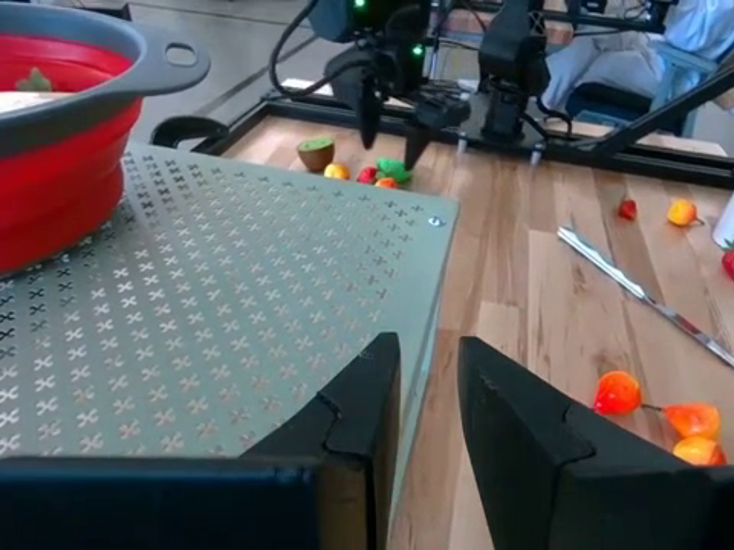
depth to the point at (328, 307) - 219mm
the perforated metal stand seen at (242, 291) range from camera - 225mm
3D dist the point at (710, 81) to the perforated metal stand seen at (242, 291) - 675mm
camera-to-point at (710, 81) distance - 611mm
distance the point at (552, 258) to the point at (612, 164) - 275mm
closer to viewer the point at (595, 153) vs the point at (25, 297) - the point at (25, 297)
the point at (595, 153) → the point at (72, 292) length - 689mm
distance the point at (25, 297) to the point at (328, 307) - 128mm
